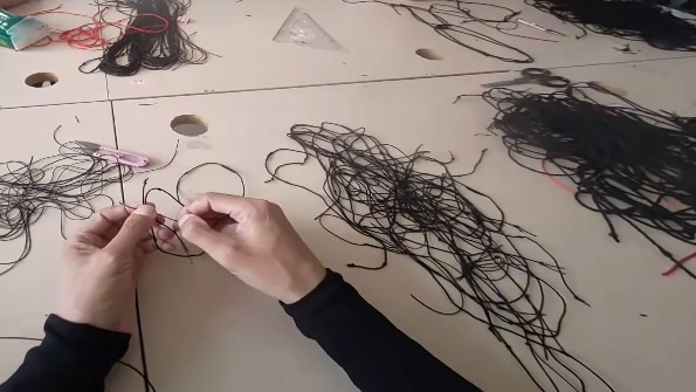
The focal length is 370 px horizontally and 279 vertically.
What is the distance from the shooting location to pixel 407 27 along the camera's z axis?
830mm

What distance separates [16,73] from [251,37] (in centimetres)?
44.5

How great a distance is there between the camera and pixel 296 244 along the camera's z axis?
312mm

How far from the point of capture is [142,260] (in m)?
0.322

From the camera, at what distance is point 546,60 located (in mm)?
856

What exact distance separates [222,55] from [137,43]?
0.527 feet

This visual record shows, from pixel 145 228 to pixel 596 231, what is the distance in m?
0.473

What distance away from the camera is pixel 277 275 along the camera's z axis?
293 mm

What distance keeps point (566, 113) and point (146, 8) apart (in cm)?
77.0

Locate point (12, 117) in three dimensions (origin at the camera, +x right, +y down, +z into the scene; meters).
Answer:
(-0.422, -0.113, 0.360)

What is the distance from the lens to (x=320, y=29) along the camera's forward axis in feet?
2.423

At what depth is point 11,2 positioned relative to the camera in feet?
1.550

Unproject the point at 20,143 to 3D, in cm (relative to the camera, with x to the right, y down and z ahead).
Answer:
(-37.5, -6.2, 34.2)

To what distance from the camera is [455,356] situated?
40.6 centimetres

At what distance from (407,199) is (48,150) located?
421mm

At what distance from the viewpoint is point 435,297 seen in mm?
428

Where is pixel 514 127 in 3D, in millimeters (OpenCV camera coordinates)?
(214, -135, 647)
